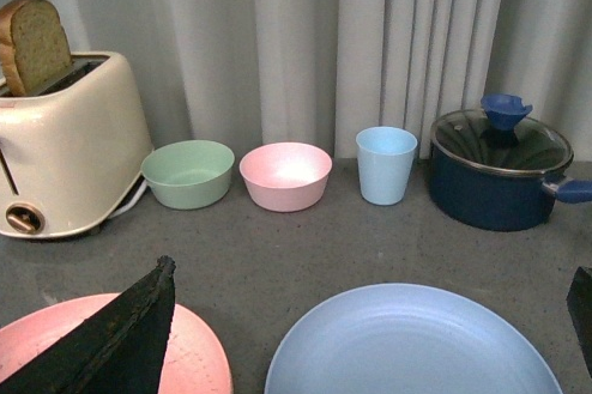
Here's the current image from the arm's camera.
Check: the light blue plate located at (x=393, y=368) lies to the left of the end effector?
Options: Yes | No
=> No
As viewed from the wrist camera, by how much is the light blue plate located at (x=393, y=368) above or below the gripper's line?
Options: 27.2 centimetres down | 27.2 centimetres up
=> 27.2 centimetres down
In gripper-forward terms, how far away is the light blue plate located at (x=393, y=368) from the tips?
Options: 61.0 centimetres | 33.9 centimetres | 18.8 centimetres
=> 18.8 centimetres
